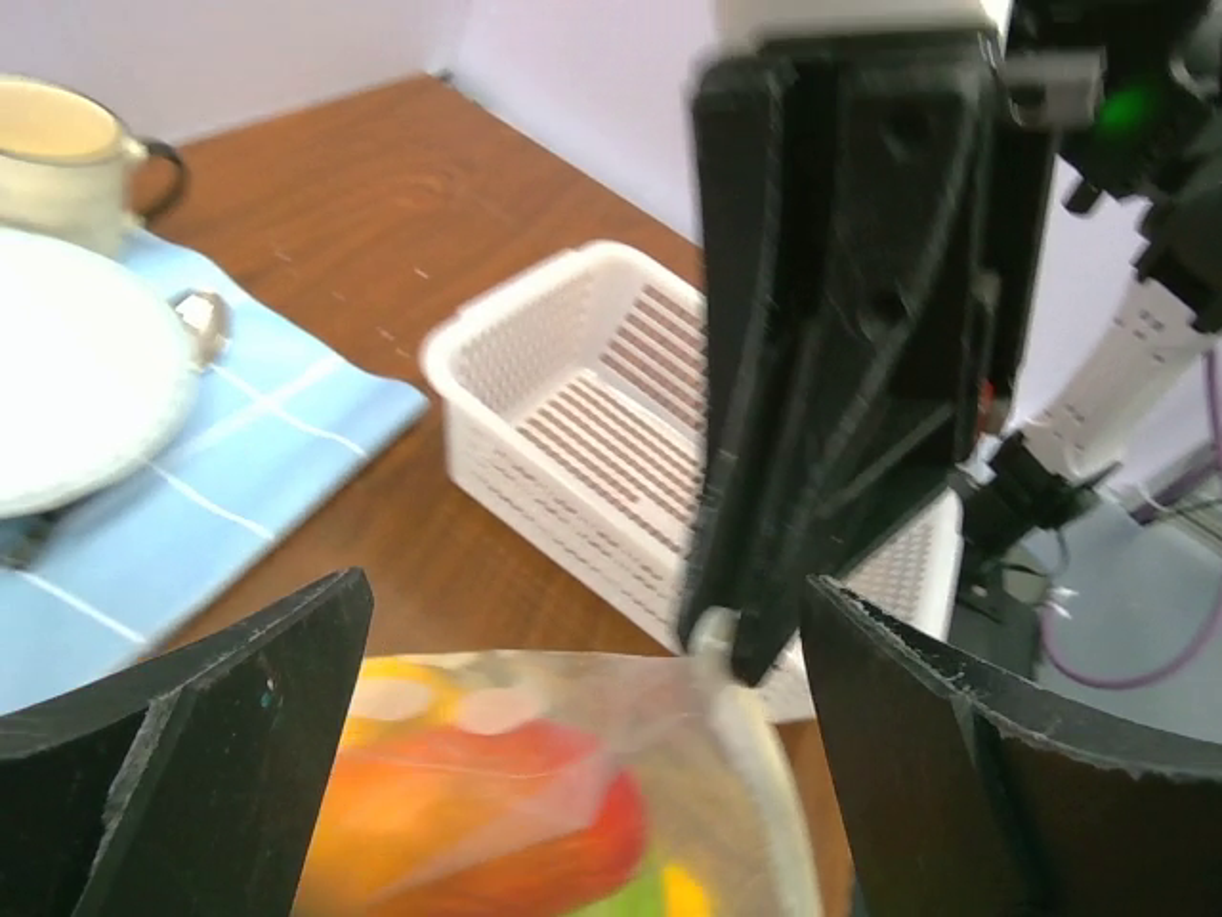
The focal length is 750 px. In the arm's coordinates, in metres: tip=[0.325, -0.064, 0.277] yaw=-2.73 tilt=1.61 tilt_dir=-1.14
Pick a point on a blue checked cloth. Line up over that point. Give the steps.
Blue checked cloth: at (287, 421)
Where the gripper would land: (368, 911)
Gap right in the picture ≈ -0.112 m
Gap up in the picture ≈ 0.267 m
Picture right, in the arm's axes = (cos(yaw), sin(yaw)) = (cos(-2.73), sin(-2.73)) = (-0.916, -0.400)
Picture up, in the arm's axes = (-sin(yaw), cos(yaw)) = (0.400, -0.916)
Move = gap right × picture right + gap up × picture up = -0.112 × (-0.916, -0.400) + 0.267 × (0.400, -0.916) = (0.209, -0.200) m
New position = tip + move = (0.325, -0.064) + (0.209, -0.200) = (0.534, -0.264) m
Length of the move = √(0.209² + (-0.200)²) = 0.289 m
Lined up before moving (within 0.02 m)? 0.289 ≥ 0.02, so no
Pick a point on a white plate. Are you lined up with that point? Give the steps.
White plate: at (100, 381)
Where the gripper would land: (368, 911)
Gap right in the picture ≈ -0.205 m
Gap up in the picture ≈ 0.237 m
Picture right, in the arm's axes = (cos(yaw), sin(yaw)) = (cos(-2.73), sin(-2.73)) = (-0.916, -0.400)
Picture up, in the arm's axes = (-sin(yaw), cos(yaw)) = (0.400, -0.916)
Move = gap right × picture right + gap up × picture up = -0.205 × (-0.916, -0.400) + 0.237 × (0.400, -0.916) = (0.283, -0.135) m
New position = tip + move = (0.325, -0.064) + (0.283, -0.135) = (0.608, -0.199) m
Length of the move = √(0.283² + (-0.135)²) = 0.314 m
Lined up (within 0.02 m)? 0.314 ≥ 0.02, so no
